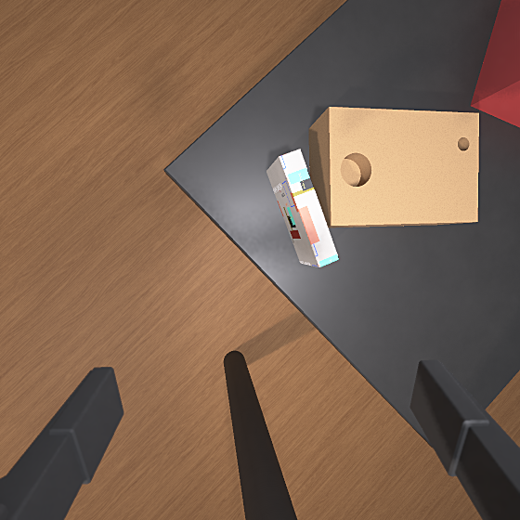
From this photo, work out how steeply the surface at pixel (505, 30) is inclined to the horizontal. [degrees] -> 90 degrees
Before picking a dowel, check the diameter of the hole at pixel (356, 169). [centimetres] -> 4 cm
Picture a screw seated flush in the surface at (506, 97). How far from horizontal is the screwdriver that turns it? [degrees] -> 0 degrees
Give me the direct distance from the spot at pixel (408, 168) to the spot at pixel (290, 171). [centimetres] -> 15 cm
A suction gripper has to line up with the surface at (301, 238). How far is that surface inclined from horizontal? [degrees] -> 90 degrees
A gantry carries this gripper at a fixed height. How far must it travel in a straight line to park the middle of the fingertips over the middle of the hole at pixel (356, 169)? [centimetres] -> 20 cm
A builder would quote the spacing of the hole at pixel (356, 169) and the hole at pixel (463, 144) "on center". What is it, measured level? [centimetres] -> 14 cm
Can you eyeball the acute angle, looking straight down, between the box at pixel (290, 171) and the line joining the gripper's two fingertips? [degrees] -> 70 degrees
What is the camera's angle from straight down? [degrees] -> 10 degrees
